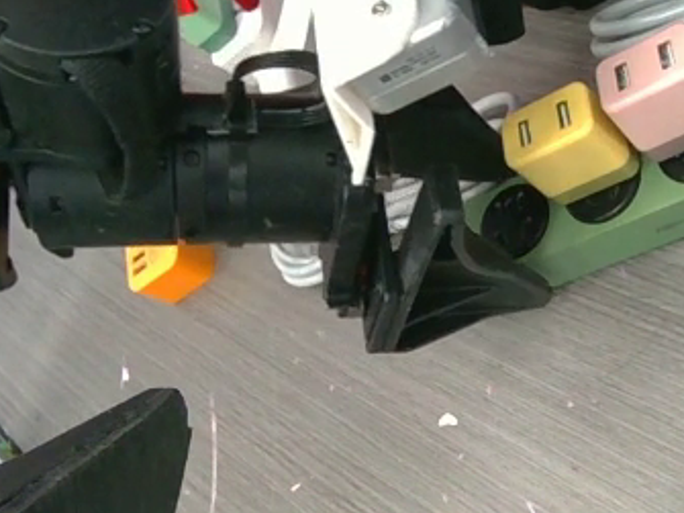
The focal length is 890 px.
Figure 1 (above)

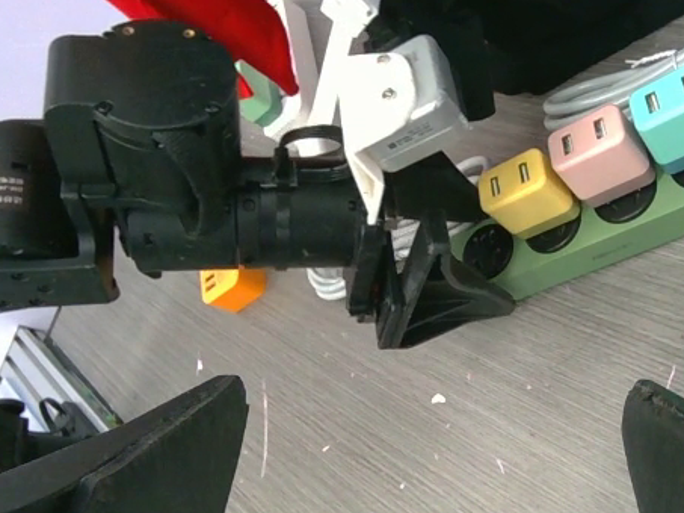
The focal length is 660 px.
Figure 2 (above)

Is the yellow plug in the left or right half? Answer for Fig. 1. right
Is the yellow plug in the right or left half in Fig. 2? right
